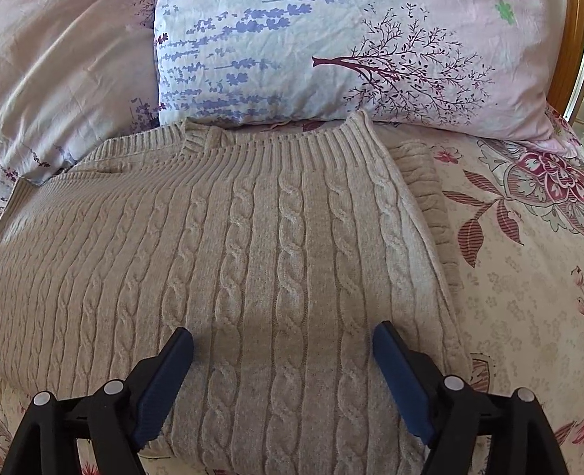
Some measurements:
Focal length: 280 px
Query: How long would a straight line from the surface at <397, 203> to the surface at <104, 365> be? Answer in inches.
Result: 6.7 in or so.
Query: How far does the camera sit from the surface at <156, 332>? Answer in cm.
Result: The depth is 11.2 cm.
